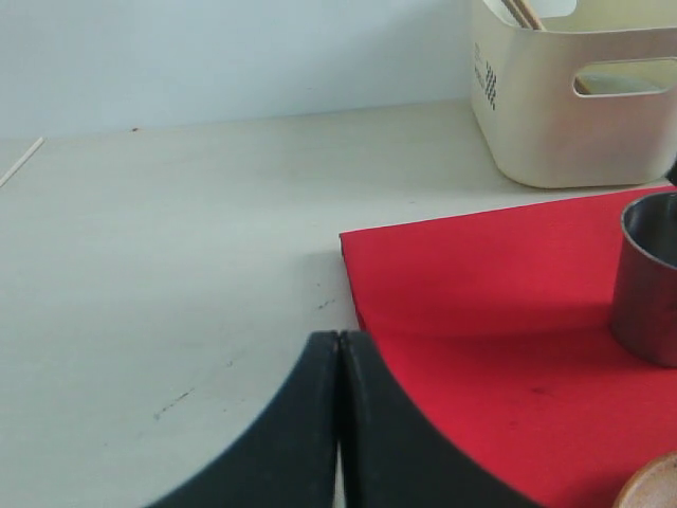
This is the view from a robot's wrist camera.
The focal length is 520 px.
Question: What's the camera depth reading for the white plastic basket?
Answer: around 44.7 cm

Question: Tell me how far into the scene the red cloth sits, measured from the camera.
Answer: around 33.6 cm

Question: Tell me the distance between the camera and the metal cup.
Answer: around 28.9 cm

